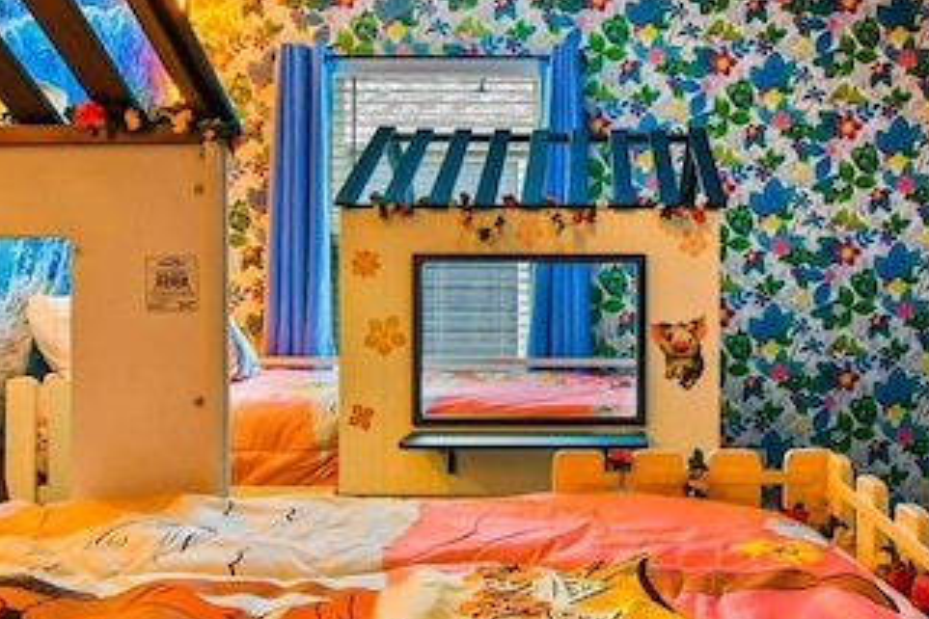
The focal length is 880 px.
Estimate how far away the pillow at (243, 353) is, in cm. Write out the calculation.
Endpoints: (234, 318), (239, 382)
Actual size ≈ 25.8 cm
Size in the image = √((239 − 234)² + (382 − 318)²) = 64 px
Depth = focal length × actual size ÷ size in the image = 880 × 25.8 ÷ 64 = 354.8 cm
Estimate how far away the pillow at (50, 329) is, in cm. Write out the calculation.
Endpoints: (52, 295), (52, 371)
Actual size ≈ 16.9 cm
Size in the image = 371 − 295 = 76 px
Depth = focal length × actual size ÷ size in the image = 880 × 16.9 ÷ 76 = 195.7 cm
